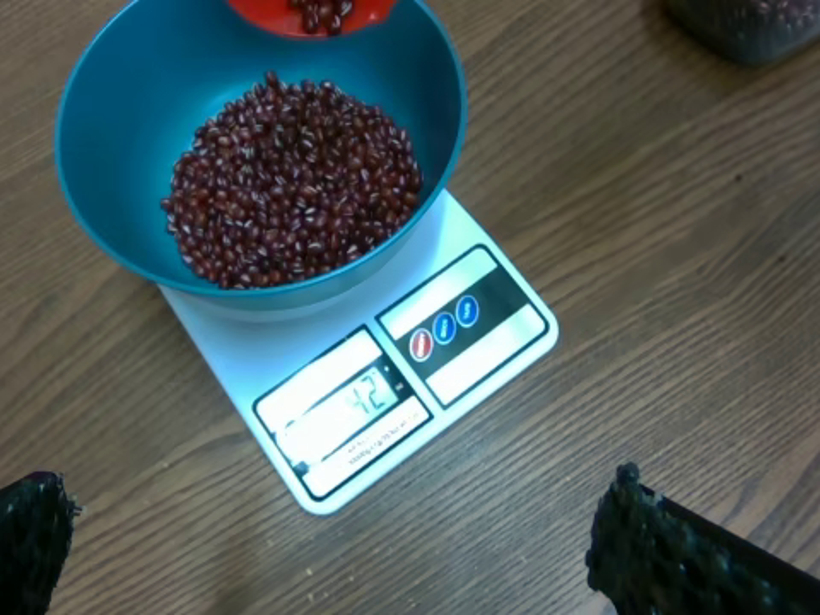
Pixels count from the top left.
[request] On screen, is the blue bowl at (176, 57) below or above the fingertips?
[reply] above
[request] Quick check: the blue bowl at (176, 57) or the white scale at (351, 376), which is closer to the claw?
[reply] the white scale
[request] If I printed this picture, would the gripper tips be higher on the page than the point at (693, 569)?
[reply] yes
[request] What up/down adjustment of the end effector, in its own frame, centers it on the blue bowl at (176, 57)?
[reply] up by 6.4 centimetres
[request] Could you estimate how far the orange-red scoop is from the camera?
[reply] about 22.2 centimetres
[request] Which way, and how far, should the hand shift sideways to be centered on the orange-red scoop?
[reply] left by 2.4 centimetres
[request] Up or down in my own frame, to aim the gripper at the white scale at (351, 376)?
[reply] down
